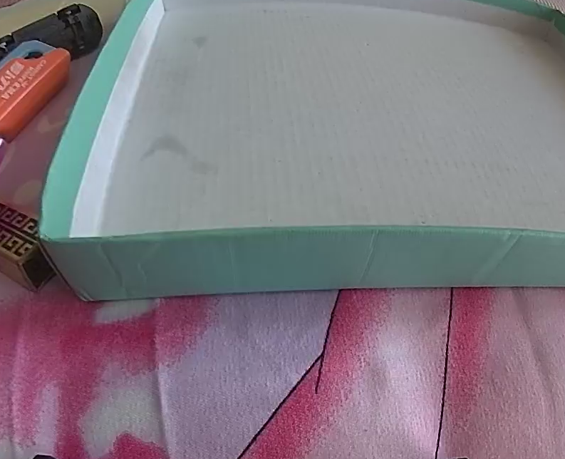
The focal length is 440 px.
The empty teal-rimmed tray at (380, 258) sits 4.5 inches from the camera.
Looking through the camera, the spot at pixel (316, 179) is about 6.2 inches away.
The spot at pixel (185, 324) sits 4.7 inches from the camera.
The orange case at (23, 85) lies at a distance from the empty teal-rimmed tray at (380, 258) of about 7.4 inches.
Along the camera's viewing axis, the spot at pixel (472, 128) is 7.2 inches out.
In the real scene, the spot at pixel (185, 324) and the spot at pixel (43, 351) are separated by 1.7 inches, point to point.
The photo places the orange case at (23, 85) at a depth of 7.3 inches.
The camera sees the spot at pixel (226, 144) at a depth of 6.6 inches.
